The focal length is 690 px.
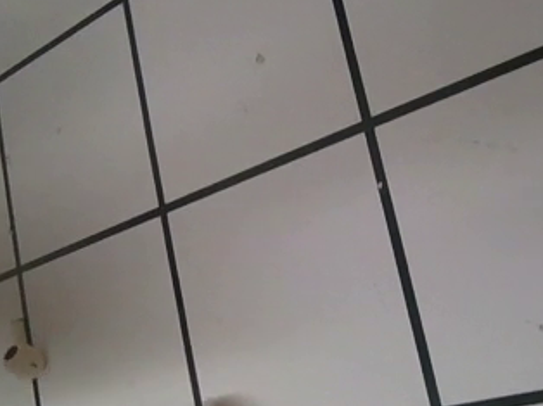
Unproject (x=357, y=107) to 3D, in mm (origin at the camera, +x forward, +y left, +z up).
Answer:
(240, -30, 33)

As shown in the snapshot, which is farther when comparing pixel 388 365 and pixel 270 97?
pixel 270 97

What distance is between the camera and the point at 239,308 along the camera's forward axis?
263mm

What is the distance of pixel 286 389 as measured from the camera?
0.247 m

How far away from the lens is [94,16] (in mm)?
326

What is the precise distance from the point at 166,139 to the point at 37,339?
12.1 centimetres

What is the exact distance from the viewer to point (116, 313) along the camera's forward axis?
0.990 feet

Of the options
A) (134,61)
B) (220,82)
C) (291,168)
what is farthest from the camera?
(134,61)

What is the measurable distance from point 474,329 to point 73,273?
0.191m

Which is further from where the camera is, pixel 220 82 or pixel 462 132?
pixel 220 82

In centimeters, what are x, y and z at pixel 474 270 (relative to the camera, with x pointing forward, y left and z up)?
(21.0, -6.4, -2.1)

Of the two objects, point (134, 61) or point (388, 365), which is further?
point (134, 61)

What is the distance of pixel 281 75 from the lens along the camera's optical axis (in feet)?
0.856

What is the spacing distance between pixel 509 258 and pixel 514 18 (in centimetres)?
7.5

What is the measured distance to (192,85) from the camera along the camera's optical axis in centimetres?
28.7

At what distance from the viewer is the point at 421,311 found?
0.219 meters

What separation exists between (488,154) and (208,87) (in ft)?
0.398

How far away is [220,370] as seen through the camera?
266 mm

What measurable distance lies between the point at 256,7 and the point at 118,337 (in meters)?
0.150

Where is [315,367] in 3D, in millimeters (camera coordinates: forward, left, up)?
(241, -16, -59)

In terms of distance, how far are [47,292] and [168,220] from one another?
0.083 meters

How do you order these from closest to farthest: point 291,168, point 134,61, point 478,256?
point 478,256 < point 291,168 < point 134,61

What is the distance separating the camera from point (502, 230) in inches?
8.11
